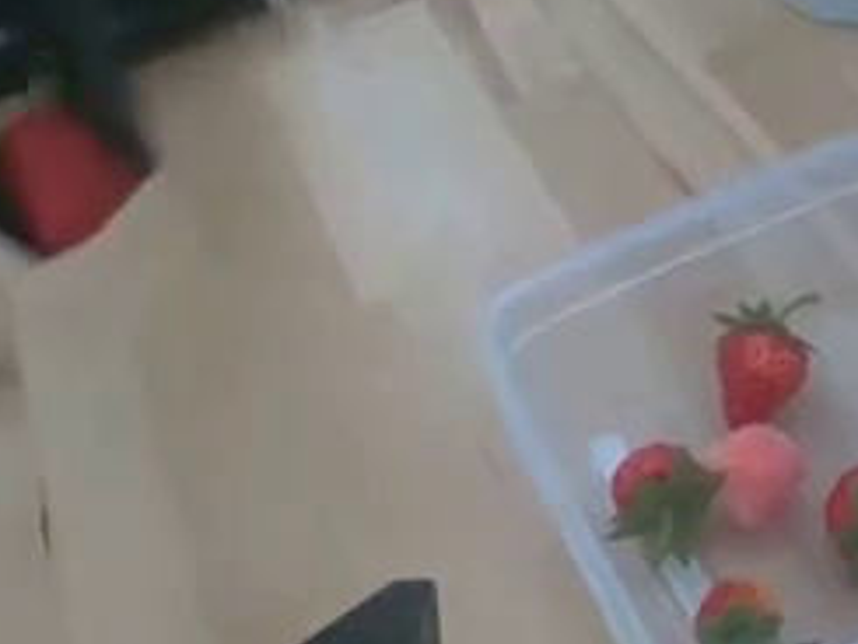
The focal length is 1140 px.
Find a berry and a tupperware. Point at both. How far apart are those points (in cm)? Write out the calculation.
Berry: at (68, 169), depth: about 28.1 cm
Tupperware: at (852, 411), depth: about 39.9 cm
Offset across the image: about 22.9 cm
Depth offset = 39.9 - 28.1 = 11.8 cm
Distance = sqrt(offset across the image^2 + depth offset^2) = sqrt(22.9^2 + 11.8^2) = 25.8 cm
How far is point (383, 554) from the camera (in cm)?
40.0
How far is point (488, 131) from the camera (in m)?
0.519
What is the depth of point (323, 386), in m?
0.448
